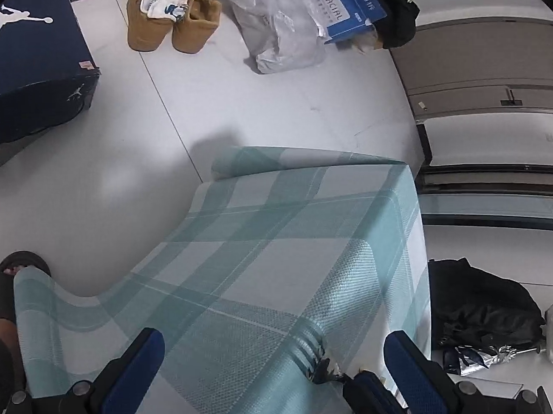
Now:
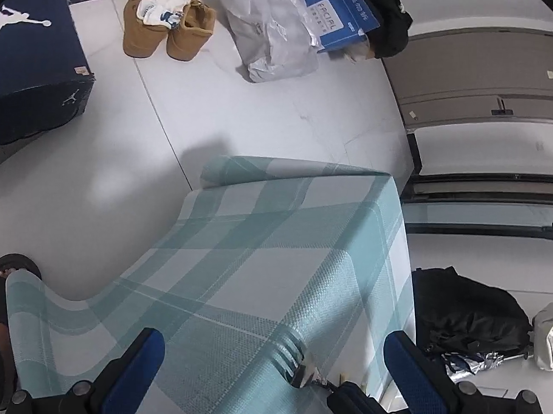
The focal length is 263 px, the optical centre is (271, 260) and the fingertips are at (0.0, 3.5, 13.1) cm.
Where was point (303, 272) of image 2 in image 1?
[322, 263]
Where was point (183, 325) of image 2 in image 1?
[197, 320]
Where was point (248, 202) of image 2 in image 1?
[261, 193]
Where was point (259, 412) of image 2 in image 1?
[277, 411]
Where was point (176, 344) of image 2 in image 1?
[190, 340]
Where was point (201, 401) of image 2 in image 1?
[218, 400]
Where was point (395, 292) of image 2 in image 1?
[413, 283]
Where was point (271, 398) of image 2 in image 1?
[290, 395]
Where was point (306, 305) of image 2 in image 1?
[327, 297]
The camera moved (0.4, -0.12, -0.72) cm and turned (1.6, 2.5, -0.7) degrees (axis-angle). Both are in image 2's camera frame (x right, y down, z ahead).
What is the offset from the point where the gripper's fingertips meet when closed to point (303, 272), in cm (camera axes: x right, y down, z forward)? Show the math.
In image 1: (322, 263)
Lens distortion: small
Without the rotation = (322, 263) rotated by (-1.6, -2.5, 0.7) degrees = (310, 271)
Shift in x = 310 − 303 = 7 px, too small to triangulate
Estimated depth ≈ 17.2 cm
Right of the camera = (x − centre x) × depth ÷ focal length = (303 − 271) × 17.2 ÷ 263 = 2.1 cm
Down from the camera = (y − centre y) × depth ÷ focal length = (272 − 260) × 17.2 ÷ 263 = 0.8 cm
From the fingertips = (right, down, depth) − fingertips = (2.1, 0.8, 17.2) − (0.0, 3.5, 13.1) = (2.1, -2.7, 4.1) cm
Would closing now pinch that exact spot? no
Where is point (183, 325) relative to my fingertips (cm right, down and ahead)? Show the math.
In image 1: (197, 320)
Lens distortion: small
Without the rotation = (197, 320) rotated by (-1.6, -2.5, 0.7) degrees = (183, 328)
Shift in y = 328 − 325 = 3 px, too small to triangulate
Estimated depth ≈ 17.7 cm
Right of the camera ≈ -6.3 cm
Down from the camera ≈ 4.7 cm
From the fingertips = (right, down, depth) − fingertips = (-6.3, 4.7, 17.7) − (0.0, 3.5, 13.1) = (-6.3, 1.2, 4.6) cm
Would closing now pinch that exact spot? no
